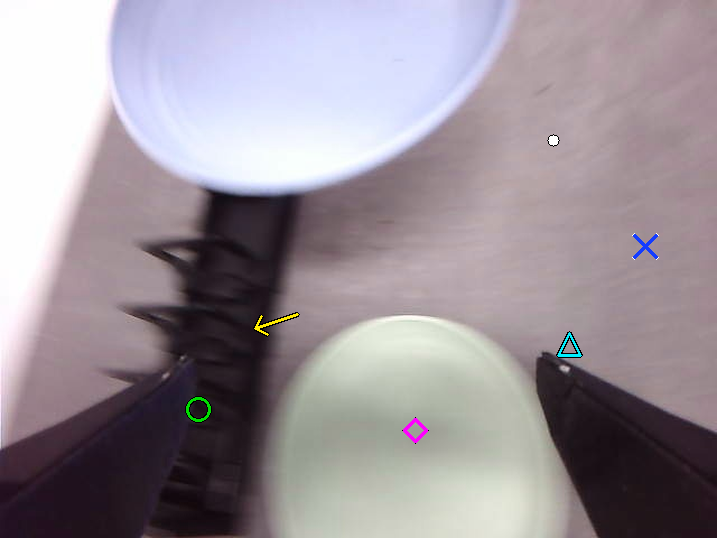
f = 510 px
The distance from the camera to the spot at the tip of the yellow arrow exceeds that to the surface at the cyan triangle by 0.116m.
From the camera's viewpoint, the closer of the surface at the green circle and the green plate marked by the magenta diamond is the green plate marked by the magenta diamond.
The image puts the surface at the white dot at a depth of 0.383m.
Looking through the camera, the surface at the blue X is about 0.325m away.
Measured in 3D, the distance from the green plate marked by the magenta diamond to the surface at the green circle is 0.196m.
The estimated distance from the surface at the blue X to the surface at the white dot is 0.107m.
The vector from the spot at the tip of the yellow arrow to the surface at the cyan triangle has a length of 0.255m.
